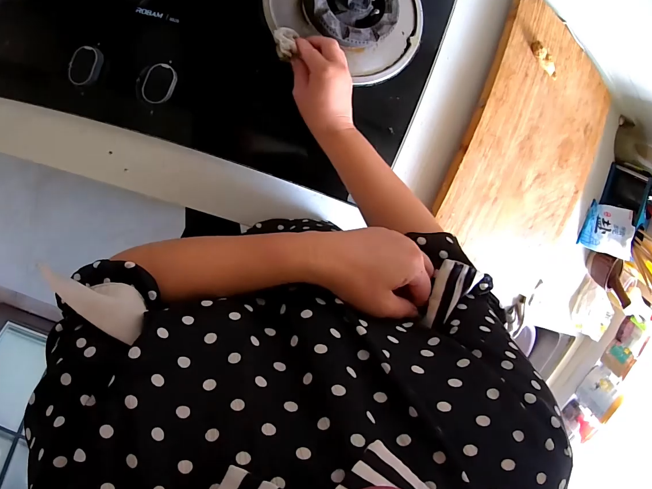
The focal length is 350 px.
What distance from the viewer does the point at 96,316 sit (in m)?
0.206

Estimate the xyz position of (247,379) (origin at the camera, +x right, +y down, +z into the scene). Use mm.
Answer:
(-46, 84, 205)

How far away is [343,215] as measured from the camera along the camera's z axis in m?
0.501

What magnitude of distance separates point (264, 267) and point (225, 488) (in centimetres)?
15.8

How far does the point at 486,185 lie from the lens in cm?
51.8

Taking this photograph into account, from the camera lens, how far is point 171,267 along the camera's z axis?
0.831 ft

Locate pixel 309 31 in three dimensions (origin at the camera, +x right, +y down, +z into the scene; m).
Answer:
(-0.010, -0.266, 0.385)

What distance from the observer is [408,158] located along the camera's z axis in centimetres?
48.6

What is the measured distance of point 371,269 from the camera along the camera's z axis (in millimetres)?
259

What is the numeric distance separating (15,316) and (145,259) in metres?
1.457

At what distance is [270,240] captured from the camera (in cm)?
25.6

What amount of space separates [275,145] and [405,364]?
670 mm

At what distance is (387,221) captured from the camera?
14.94 inches

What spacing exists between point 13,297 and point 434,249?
1623 mm

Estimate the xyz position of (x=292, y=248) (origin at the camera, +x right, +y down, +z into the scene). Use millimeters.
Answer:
(-24, 3, 255)

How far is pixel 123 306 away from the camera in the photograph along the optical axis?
0.221 m

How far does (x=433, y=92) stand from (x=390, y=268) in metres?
0.327

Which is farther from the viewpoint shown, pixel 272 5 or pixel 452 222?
pixel 452 222

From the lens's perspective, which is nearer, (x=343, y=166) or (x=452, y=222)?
(x=343, y=166)

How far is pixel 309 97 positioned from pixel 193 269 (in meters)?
0.227
